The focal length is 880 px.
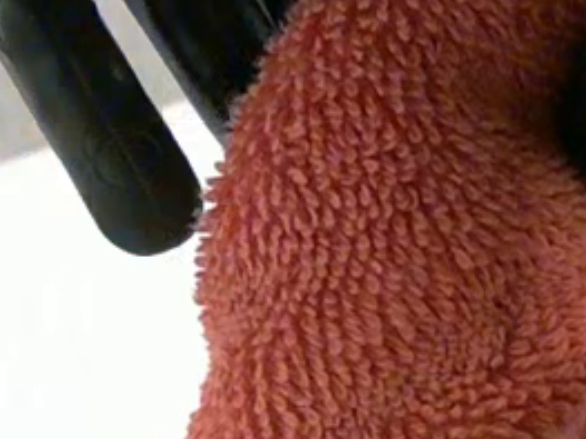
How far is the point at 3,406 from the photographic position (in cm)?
39.7

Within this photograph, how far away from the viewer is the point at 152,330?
0.416 meters

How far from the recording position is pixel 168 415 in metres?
0.357

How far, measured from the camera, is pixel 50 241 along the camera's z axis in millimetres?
540

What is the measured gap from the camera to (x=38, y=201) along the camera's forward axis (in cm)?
60.2

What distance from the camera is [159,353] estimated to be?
0.398 m

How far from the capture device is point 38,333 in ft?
1.460

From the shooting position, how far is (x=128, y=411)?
1.208ft

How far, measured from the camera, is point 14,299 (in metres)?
0.484

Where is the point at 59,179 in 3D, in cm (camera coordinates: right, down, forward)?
(-16.2, -2.8, 62.9)
